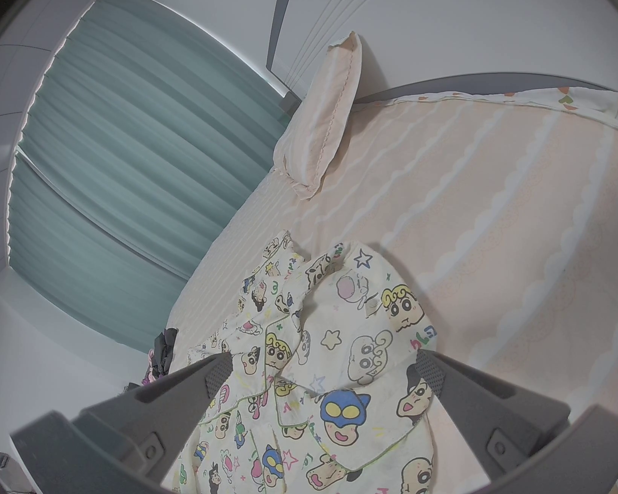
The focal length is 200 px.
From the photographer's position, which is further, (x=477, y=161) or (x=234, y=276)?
(x=234, y=276)

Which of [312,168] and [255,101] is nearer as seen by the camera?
[312,168]

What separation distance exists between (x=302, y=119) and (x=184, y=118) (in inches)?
50.34

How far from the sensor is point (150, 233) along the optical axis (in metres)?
1.415

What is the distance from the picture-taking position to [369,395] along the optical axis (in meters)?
0.107

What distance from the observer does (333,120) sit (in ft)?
1.408

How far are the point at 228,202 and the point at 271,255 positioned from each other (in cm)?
131.6

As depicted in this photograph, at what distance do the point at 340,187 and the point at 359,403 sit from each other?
1.161 ft

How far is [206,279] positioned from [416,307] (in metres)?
0.938

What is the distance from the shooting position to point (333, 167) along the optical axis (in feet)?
1.483

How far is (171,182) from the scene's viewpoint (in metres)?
1.312

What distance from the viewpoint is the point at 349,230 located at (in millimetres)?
283

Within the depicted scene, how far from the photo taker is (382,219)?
0.805 ft

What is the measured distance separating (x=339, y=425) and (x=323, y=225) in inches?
11.40

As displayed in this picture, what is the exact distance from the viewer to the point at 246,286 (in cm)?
39.0

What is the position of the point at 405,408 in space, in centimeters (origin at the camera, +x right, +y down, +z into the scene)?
(6.5, 10.9, 9.8)

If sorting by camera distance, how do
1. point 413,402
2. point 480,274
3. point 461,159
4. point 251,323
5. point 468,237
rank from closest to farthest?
1. point 413,402
2. point 480,274
3. point 468,237
4. point 461,159
5. point 251,323

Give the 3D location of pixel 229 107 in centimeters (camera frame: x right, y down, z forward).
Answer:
(-59.5, -104.0, 122.7)

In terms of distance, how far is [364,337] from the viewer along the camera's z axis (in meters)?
0.162

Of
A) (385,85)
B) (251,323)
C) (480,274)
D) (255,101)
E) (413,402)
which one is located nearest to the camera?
(413,402)

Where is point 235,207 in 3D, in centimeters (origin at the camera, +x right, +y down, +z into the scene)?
(-61.1, -32.8, 156.5)

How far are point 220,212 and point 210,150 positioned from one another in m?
0.497
